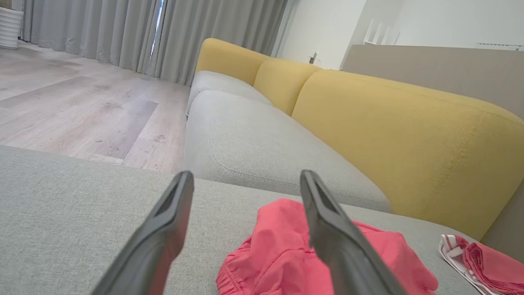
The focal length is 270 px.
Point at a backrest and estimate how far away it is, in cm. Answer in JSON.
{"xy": [434, 142], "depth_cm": 74.2}
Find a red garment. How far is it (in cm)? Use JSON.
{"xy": [275, 285], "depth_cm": 19.6}
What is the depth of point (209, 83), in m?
1.813
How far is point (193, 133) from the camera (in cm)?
98.1
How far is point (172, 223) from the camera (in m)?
0.080
